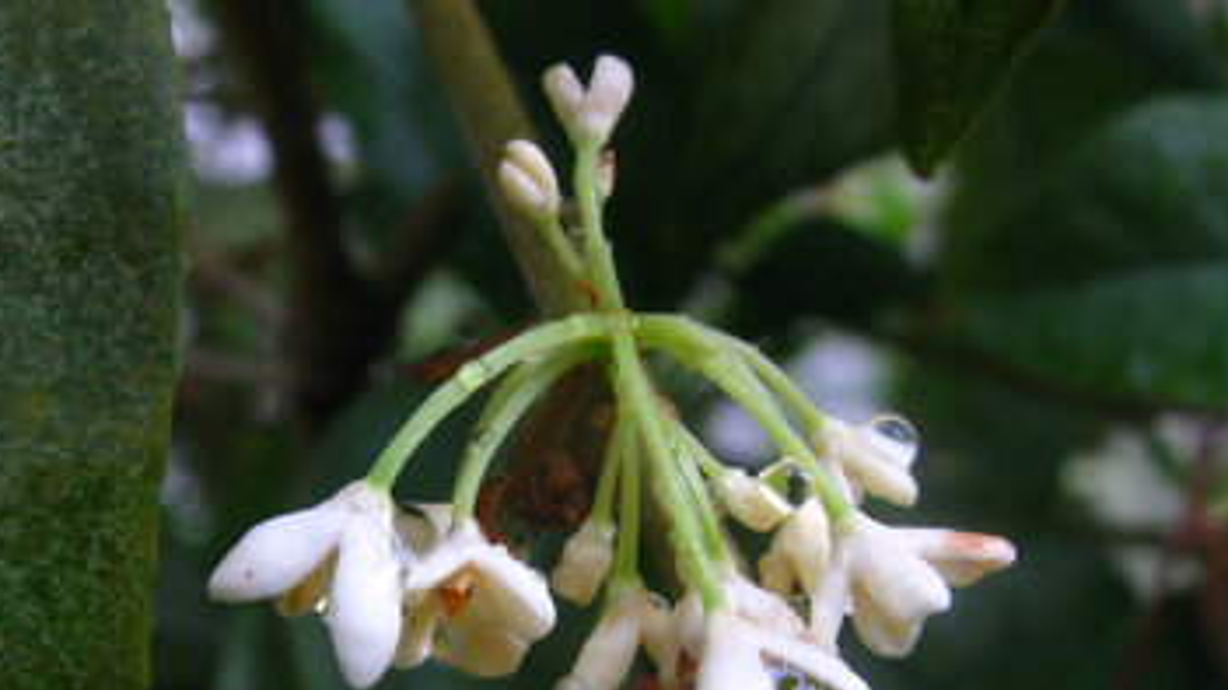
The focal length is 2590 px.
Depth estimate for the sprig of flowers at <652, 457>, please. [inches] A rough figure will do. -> 3 in.
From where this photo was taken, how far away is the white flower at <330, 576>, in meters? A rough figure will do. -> 0.09 m.
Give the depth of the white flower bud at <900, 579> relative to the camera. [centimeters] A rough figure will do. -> 8 cm.
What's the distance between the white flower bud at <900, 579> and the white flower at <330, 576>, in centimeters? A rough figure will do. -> 2 cm.
